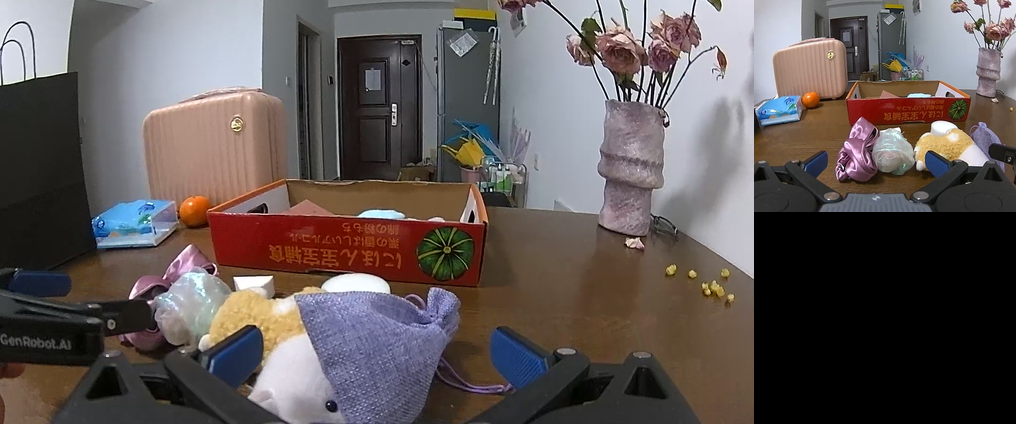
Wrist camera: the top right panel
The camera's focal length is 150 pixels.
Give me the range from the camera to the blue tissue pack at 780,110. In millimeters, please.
364 millimeters
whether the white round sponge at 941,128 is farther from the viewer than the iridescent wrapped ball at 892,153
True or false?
true
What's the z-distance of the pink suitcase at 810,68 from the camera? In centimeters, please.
51.2 centimeters
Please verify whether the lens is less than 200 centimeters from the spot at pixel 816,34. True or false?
false
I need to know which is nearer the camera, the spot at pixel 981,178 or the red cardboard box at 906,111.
the spot at pixel 981,178
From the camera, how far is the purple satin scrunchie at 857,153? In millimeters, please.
197 millimeters
